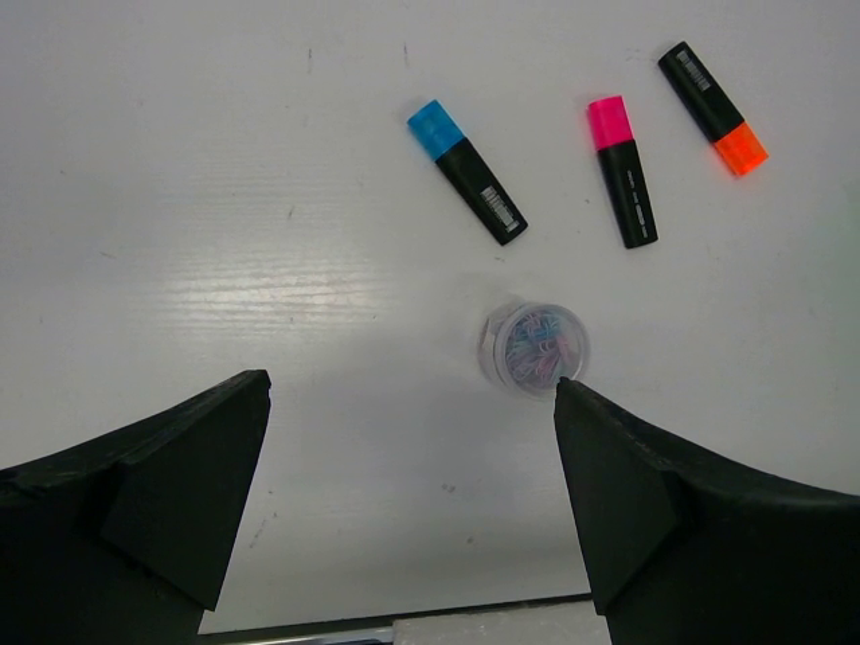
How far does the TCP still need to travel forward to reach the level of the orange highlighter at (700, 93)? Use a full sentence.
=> Ignoring sideways offset, the orange highlighter at (700, 93) is ahead of the fingertips along the gripper's axis by 28.6 cm.
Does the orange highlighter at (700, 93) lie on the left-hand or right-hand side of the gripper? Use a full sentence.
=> Measured against the claw, the orange highlighter at (700, 93) lies right.
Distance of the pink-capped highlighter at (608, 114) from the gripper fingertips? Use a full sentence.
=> The distance separating the pink-capped highlighter at (608, 114) from the fingertips is 29.7 cm.
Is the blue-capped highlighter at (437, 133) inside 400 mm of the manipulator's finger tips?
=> yes
